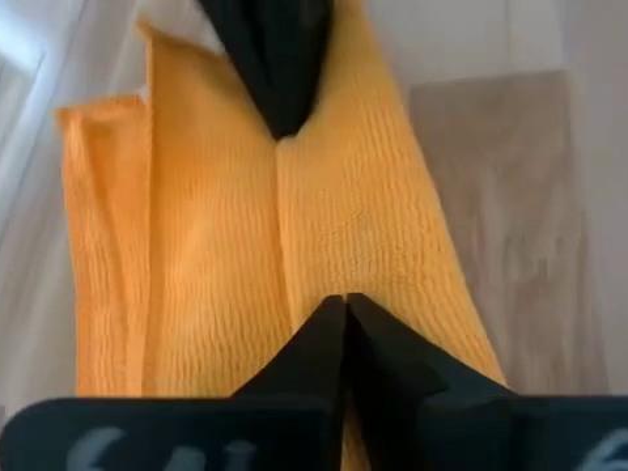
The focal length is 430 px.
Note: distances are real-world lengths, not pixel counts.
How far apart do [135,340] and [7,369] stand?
0.060 meters

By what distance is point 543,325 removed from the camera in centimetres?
10.8

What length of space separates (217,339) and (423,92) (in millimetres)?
103

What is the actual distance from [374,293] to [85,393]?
0.093 meters

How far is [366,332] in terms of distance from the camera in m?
0.082

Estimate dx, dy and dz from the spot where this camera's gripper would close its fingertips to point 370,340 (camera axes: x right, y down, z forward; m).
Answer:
(0.004, -0.001, -0.031)

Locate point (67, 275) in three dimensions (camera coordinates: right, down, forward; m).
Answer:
(-0.092, 0.015, 0.154)

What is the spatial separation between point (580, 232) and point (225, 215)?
3.96 inches

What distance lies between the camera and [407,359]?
0.229ft

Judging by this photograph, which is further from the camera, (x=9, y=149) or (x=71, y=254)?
(x=9, y=149)

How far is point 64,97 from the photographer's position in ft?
0.632

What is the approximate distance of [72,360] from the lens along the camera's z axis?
0.458 feet

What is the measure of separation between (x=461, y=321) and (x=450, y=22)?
10.9cm

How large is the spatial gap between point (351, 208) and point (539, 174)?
5.5 centimetres

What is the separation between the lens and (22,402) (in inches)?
5.45

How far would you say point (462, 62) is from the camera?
14.3 centimetres

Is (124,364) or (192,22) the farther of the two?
(192,22)

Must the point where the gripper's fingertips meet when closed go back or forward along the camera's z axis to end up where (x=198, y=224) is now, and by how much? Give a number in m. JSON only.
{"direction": "forward", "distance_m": 0.025}

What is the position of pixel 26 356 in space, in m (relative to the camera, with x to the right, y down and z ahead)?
(-0.101, 0.043, 0.145)

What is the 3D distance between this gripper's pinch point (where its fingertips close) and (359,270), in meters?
0.012

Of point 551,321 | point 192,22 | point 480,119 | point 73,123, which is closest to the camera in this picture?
point 551,321

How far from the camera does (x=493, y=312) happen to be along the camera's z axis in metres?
0.112

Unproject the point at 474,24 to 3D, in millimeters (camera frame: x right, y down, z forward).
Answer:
(55, -73, 148)

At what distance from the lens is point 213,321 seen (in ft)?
0.390

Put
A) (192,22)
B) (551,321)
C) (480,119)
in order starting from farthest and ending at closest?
(192,22)
(480,119)
(551,321)

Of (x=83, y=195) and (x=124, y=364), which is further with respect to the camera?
(x=83, y=195)

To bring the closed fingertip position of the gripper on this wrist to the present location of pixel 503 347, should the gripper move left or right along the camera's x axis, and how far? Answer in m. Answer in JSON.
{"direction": "right", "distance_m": 0.041}
